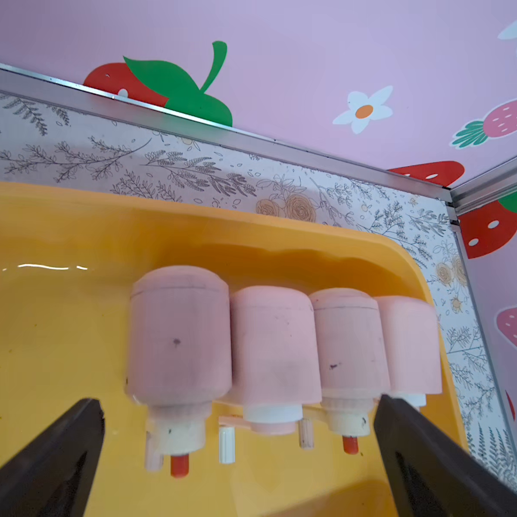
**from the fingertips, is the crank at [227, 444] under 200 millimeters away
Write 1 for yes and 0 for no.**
1

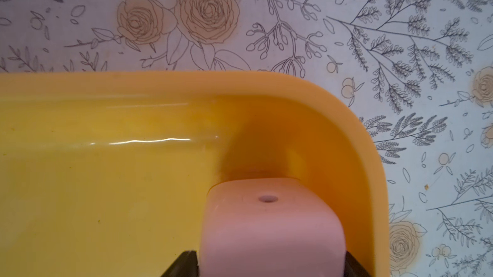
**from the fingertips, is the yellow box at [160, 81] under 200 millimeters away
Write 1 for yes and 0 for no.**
1

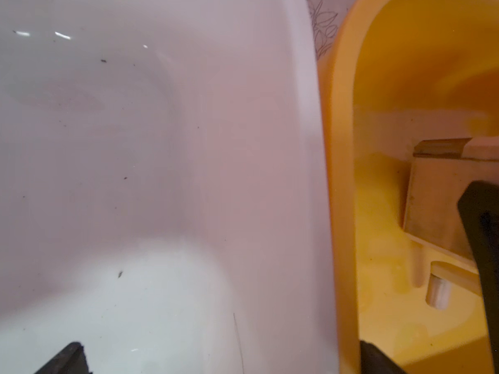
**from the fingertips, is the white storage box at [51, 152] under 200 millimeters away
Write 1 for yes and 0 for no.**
1

